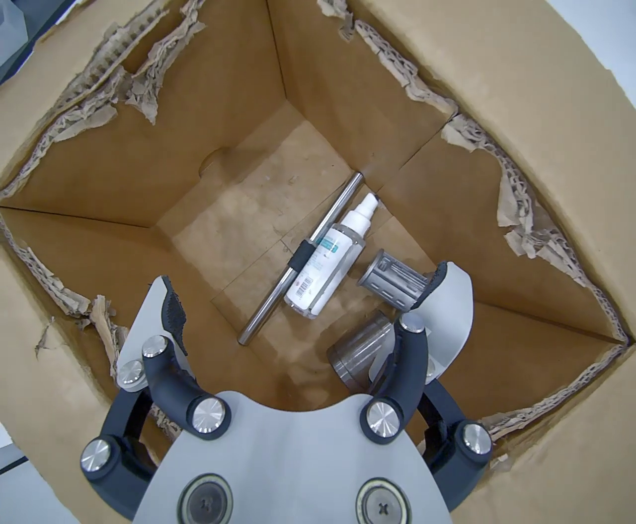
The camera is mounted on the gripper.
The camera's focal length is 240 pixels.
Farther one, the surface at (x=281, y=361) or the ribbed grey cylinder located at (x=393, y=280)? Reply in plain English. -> The surface at (x=281, y=361) lies farther out.
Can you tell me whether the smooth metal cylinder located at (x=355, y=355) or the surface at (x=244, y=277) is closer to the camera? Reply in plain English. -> The smooth metal cylinder located at (x=355, y=355) is closer.
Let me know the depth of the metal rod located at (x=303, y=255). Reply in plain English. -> Roughly 10.0 inches from the viewpoint.
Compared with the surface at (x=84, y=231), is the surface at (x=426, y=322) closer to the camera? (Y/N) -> Y
